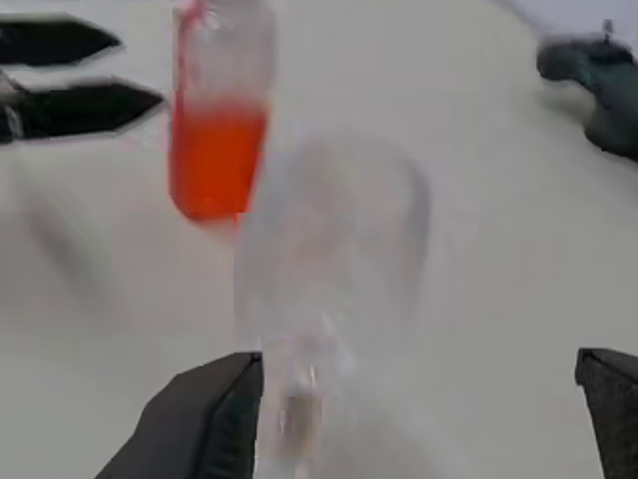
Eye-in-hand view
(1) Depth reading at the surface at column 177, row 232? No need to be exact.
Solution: 19 inches
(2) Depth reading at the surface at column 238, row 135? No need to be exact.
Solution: 19 inches
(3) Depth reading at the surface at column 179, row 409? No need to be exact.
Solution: 3 inches
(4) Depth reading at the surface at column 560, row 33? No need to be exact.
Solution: 33 inches
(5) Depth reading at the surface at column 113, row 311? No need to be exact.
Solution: 16 inches
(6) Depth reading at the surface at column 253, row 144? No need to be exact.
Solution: 19 inches
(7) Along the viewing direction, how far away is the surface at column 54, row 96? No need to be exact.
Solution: 16 inches
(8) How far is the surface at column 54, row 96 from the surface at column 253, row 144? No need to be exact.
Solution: 5 inches
